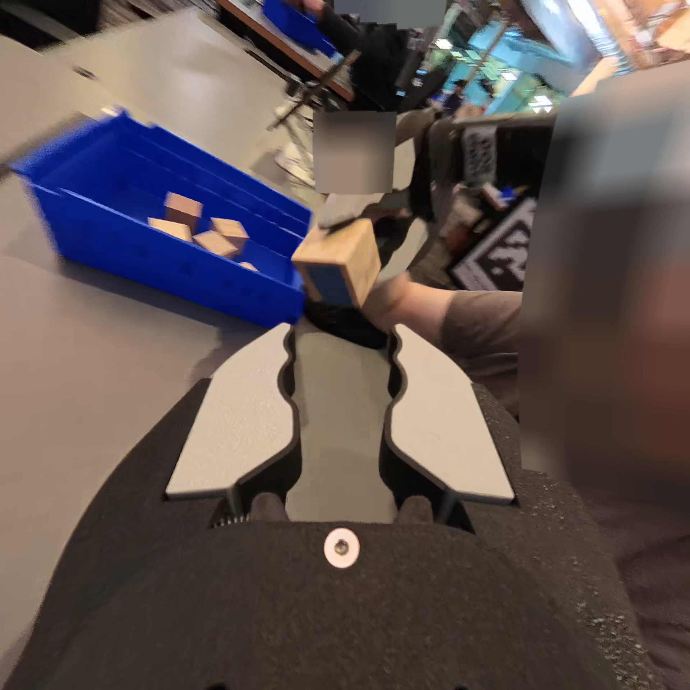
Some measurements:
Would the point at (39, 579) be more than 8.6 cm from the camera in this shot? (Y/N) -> Y.
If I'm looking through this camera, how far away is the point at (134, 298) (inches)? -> About 13.8 in from the camera.
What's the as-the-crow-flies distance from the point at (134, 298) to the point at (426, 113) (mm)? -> It's about 362 mm.
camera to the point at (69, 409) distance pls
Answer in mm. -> Approximately 262 mm.
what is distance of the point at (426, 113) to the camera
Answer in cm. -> Somewhere near 19.8 cm.
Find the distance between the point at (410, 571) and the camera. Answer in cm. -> Around 4.7 cm.
